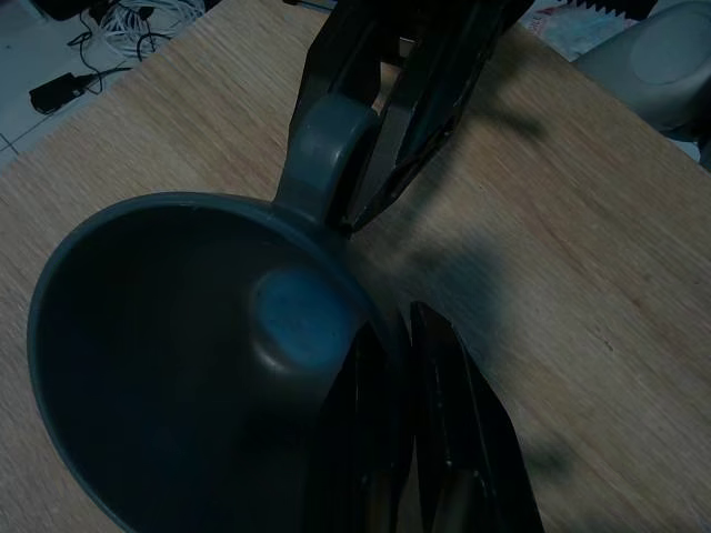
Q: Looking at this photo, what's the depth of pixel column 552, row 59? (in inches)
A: 9.4
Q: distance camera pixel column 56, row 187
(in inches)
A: 8.8
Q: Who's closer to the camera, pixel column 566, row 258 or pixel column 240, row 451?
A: pixel column 240, row 451
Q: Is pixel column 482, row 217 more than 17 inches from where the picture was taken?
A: No
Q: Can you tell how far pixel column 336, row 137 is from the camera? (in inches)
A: 3.9
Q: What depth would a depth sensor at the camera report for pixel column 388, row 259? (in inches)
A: 8.5
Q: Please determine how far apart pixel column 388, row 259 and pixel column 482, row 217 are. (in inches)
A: 2.0
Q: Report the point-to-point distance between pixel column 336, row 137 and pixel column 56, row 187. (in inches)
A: 7.6
